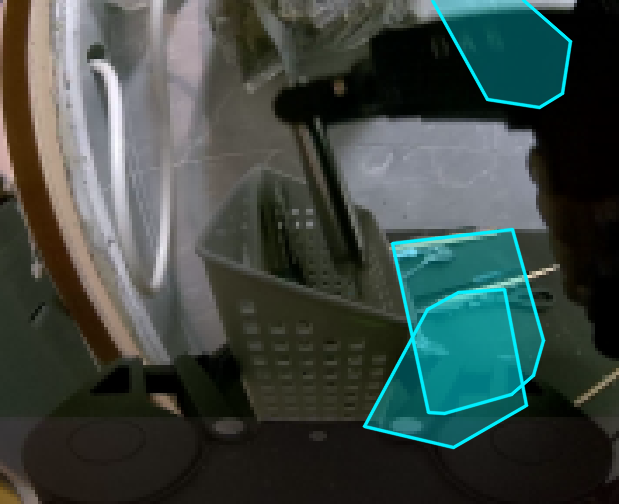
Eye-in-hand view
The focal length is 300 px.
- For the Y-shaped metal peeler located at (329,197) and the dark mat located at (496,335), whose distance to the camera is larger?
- The dark mat.
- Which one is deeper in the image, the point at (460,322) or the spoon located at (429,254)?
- The spoon located at (429,254).
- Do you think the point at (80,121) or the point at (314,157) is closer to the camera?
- The point at (314,157).
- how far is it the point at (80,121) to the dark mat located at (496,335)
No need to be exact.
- 600 millimetres.
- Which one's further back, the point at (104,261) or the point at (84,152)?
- The point at (104,261).
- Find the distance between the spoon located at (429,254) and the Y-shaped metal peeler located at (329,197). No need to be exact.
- 298 millimetres.
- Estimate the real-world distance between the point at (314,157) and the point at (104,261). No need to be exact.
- 426 millimetres.
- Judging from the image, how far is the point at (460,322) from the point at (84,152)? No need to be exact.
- 544 millimetres.
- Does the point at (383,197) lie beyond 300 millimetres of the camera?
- Yes.
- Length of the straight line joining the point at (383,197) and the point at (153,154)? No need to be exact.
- 382 millimetres.
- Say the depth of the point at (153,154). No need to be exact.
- 435 millimetres.
